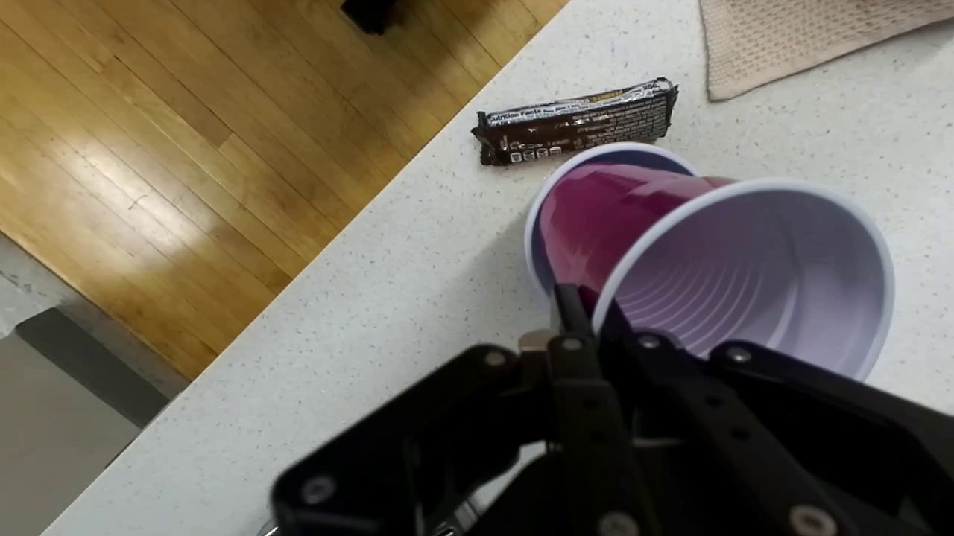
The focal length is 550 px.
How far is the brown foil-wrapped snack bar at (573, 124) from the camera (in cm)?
34.1
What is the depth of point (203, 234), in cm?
123.8
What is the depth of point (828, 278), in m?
0.181
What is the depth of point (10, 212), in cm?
124.1
